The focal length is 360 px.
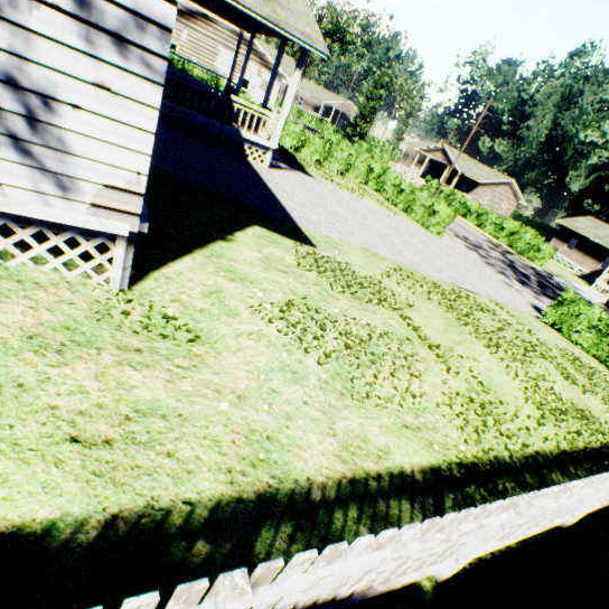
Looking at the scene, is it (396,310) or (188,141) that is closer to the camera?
(396,310)

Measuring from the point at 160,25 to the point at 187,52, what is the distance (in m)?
26.3

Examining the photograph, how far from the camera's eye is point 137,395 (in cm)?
362

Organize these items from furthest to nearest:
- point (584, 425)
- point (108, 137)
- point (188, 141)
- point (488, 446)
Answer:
point (188, 141) > point (584, 425) > point (488, 446) > point (108, 137)

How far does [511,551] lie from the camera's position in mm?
3815

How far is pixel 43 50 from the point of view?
11.0 feet

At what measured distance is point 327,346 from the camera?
5.39 metres

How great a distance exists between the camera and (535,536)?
4.20 metres

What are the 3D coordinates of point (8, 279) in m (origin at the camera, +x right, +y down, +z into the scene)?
(-3.24, -0.27, 4.14)

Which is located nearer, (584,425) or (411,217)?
(584,425)

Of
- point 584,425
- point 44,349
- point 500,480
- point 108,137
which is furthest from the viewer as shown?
point 584,425

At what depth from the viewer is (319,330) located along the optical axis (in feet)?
18.3

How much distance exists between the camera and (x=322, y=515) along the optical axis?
11.0 feet

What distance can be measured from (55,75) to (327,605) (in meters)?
4.96

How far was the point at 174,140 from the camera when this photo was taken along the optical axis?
11059 millimetres

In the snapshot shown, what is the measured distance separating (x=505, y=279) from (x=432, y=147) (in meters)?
39.3

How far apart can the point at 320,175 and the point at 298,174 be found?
5.47m

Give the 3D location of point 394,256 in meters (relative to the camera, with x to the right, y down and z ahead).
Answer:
(3.24, -1.68, 12.66)

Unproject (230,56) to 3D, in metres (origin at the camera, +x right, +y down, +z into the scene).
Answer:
(-5.05, -17.05, 25.65)

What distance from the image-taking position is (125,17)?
3381 millimetres

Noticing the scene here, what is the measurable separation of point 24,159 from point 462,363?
763 centimetres

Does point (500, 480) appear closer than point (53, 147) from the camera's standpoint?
No

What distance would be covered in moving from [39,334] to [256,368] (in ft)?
7.64
